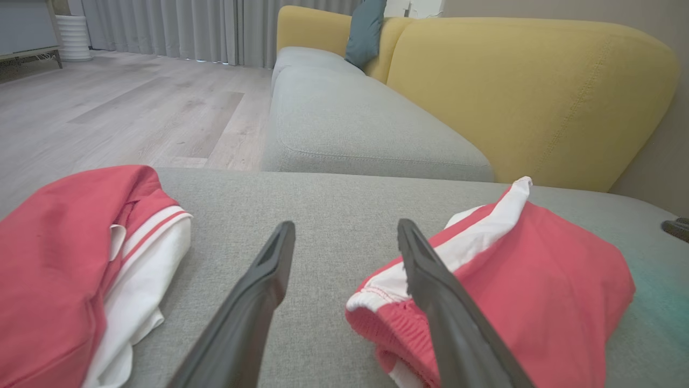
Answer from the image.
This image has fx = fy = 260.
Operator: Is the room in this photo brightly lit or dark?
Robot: Brightly lit
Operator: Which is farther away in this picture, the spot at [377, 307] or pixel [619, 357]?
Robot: pixel [619, 357]
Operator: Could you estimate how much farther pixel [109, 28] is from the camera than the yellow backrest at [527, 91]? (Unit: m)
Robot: 2.091 m
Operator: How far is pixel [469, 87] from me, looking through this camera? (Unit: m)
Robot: 0.821 m
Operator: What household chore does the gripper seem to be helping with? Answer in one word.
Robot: Laundry
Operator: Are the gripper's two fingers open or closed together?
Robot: Open
